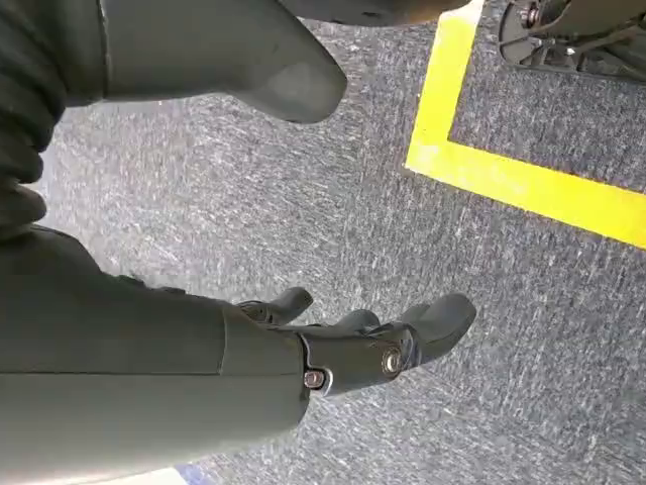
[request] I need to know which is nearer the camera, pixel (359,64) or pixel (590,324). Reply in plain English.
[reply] Comparing pixel (359,64) with pixel (590,324), the nearer to the camera is pixel (590,324).
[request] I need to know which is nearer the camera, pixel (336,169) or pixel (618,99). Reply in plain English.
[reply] Comparing pixel (336,169) with pixel (618,99), the nearer to the camera is pixel (618,99).
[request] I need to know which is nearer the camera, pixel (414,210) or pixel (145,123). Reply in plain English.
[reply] Comparing pixel (414,210) with pixel (145,123), the nearer to the camera is pixel (414,210).
